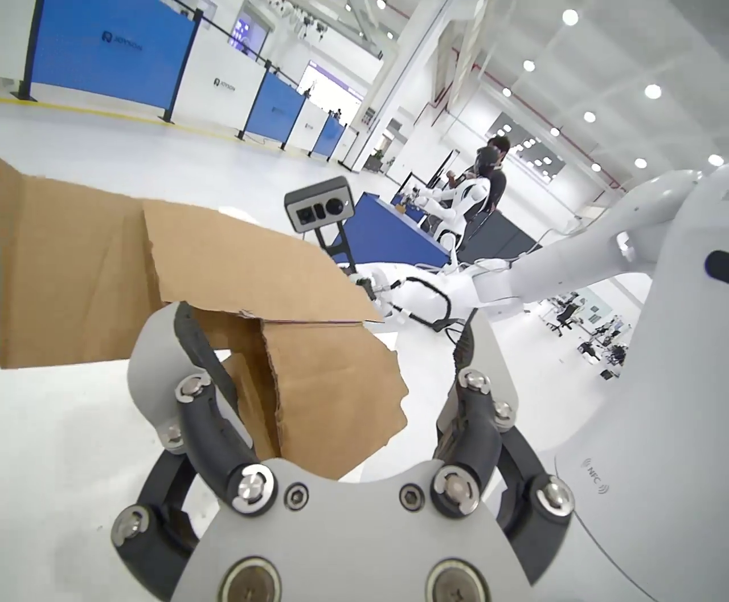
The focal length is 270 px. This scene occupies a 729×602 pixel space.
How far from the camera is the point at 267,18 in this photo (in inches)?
188.19

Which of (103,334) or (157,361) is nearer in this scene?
(157,361)

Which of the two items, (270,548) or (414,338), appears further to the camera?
(414,338)

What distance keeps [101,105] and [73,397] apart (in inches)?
139.22

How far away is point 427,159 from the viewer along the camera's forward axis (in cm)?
698.9

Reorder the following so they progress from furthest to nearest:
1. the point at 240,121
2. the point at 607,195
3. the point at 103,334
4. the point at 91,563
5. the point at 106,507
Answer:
1. the point at 607,195
2. the point at 240,121
3. the point at 106,507
4. the point at 91,563
5. the point at 103,334

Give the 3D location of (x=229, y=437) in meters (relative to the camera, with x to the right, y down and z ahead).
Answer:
(-0.034, 0.036, 0.074)

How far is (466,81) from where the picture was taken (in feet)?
21.73

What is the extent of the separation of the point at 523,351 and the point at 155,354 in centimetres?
454.7

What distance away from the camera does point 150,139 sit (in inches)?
94.46

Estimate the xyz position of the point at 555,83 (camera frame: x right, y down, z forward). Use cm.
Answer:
(434.8, -486.0, 546.1)

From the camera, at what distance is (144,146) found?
224.7 cm

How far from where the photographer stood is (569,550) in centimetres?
24.8

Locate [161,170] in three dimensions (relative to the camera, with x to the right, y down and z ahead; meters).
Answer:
(-1.571, -1.116, 2.129)

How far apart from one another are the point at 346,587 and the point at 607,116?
830.4 cm

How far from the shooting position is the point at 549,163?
21.601ft

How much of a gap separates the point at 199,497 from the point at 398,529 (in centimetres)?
30.4

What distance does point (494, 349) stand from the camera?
10.2cm

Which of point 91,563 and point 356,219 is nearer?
point 91,563

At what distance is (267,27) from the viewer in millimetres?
4886

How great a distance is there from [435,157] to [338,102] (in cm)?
277.3

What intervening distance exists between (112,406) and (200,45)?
398.2 centimetres

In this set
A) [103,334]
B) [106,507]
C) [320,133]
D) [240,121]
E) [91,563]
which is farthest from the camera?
[320,133]
